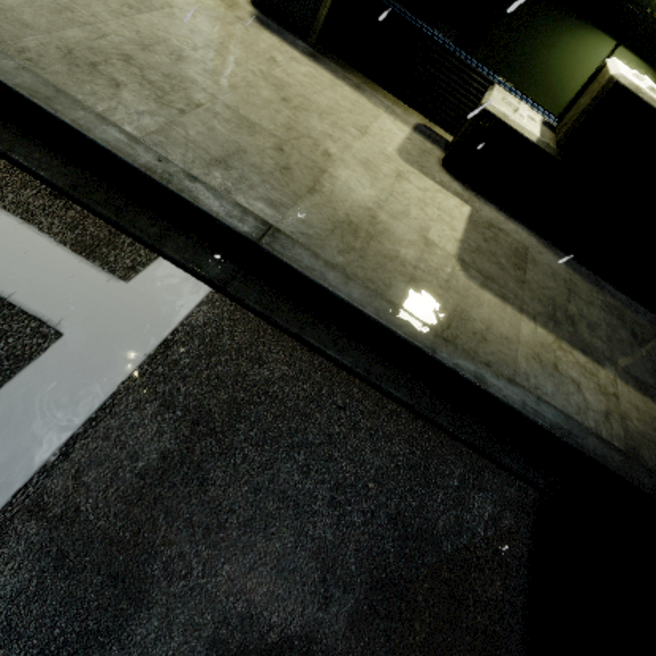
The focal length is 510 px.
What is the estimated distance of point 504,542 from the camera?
3.61 meters

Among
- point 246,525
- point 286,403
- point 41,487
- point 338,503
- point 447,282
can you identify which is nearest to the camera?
point 41,487

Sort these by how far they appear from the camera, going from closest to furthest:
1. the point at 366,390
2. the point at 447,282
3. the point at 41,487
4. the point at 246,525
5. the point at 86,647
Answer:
the point at 86,647, the point at 41,487, the point at 246,525, the point at 366,390, the point at 447,282

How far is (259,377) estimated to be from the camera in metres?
3.63

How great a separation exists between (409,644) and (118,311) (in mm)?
2746

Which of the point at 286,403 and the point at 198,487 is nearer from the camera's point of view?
the point at 198,487

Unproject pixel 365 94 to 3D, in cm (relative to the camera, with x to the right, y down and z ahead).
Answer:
(54, -322, 693)

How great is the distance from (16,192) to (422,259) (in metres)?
3.37

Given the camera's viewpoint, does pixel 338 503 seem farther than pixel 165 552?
Yes

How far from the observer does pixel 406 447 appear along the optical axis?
3782 mm

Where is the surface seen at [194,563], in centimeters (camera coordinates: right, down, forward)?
(-69, 123, 274)

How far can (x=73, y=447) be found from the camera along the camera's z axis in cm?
286

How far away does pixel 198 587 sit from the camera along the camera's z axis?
2678 mm

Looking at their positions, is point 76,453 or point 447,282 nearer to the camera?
point 76,453

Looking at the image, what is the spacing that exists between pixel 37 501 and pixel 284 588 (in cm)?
134

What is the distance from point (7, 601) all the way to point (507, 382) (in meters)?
3.62

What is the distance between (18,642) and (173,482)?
0.93 metres

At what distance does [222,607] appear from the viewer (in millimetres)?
2660

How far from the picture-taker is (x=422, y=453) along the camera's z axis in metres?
3.81

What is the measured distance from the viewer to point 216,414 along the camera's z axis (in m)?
3.32

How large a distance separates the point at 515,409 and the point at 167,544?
283 cm

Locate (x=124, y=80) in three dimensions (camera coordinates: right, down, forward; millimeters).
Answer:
(-1803, -2228, 4700)

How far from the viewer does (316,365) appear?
154 inches
